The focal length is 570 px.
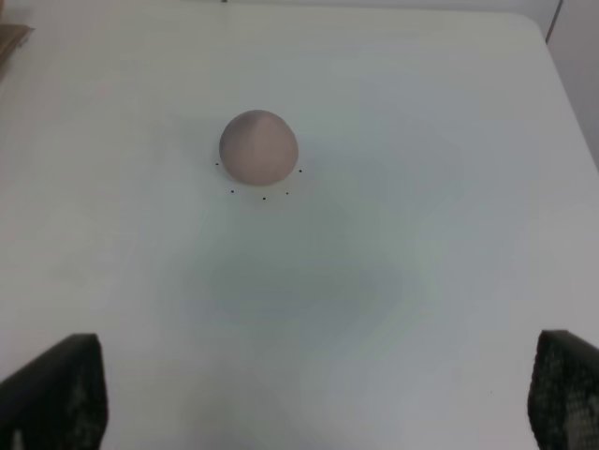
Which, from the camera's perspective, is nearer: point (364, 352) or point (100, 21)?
point (364, 352)

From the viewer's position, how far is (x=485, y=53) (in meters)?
0.661

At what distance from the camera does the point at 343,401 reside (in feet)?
1.273

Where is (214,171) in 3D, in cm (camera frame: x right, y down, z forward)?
(-7.9, -5.0, 51.6)

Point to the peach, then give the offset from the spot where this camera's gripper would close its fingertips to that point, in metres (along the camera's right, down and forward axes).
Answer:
(259,146), offset (-0.037, -0.095, 0.348)

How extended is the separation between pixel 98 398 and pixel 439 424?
30.7 centimetres

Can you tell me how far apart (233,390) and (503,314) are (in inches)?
8.34

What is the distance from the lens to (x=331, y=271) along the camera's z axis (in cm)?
45.5

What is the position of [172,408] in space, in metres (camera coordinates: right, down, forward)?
(-0.085, 0.120, 0.378)

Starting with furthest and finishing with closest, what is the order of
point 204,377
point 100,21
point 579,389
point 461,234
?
1. point 100,21
2. point 461,234
3. point 204,377
4. point 579,389

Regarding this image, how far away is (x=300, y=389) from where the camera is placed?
39.1cm

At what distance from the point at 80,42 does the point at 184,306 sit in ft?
1.173

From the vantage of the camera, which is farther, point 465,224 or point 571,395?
point 465,224

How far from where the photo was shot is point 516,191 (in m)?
0.524

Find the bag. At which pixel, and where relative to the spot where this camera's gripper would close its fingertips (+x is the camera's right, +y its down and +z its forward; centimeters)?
[11,38], offset (-29.4, -21.7, 45.8)

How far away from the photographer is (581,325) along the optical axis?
439 millimetres

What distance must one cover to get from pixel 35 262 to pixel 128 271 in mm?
71

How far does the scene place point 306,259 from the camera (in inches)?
18.14

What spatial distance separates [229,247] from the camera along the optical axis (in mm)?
463
